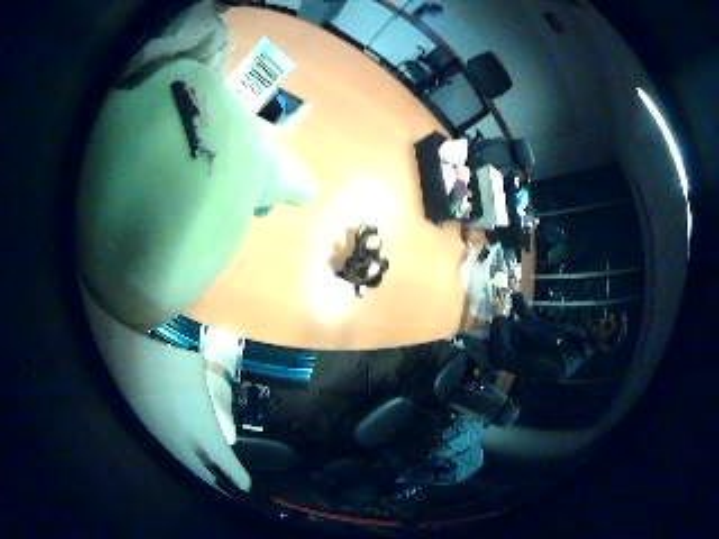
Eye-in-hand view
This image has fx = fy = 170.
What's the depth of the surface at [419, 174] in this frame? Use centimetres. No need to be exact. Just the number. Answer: 77
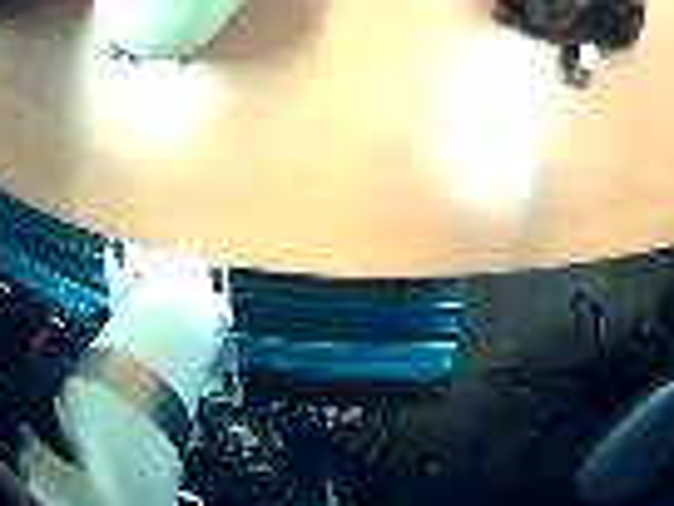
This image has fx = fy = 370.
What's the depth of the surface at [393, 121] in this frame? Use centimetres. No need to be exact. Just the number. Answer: 30
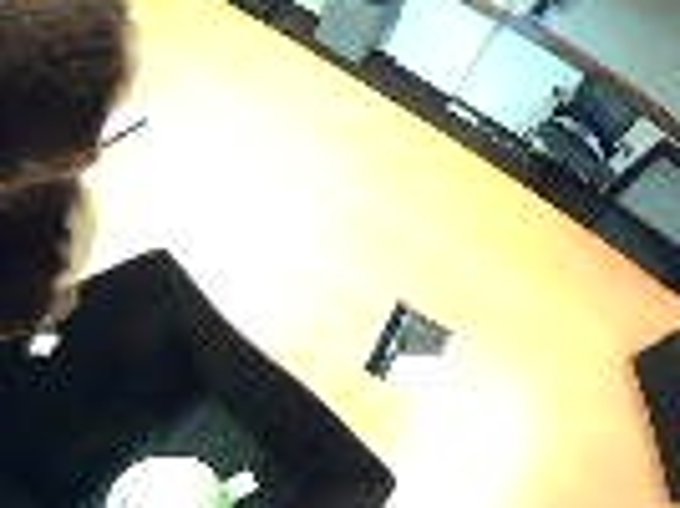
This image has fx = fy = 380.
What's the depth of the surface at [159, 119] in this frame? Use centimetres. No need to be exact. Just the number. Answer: 76
